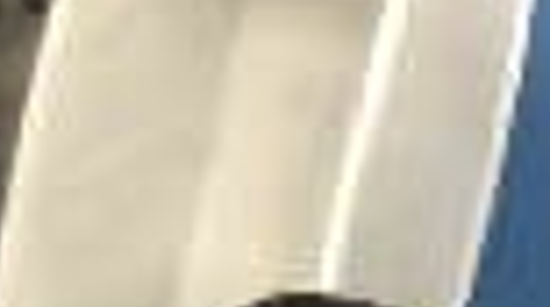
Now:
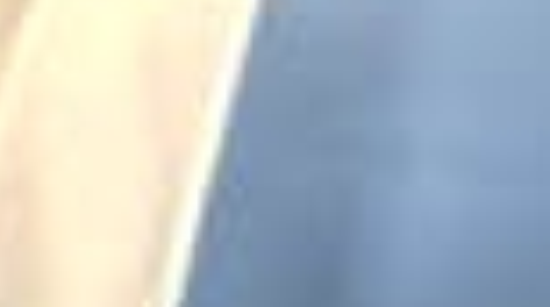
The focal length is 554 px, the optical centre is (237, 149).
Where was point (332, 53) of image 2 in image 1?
out of view
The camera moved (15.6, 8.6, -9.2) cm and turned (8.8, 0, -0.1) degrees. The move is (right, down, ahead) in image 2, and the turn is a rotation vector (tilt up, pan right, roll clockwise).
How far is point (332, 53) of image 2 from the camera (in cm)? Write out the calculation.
Same point in image 1: out of view, so can't triangulate
Estimated depth ~ 36.2 cm
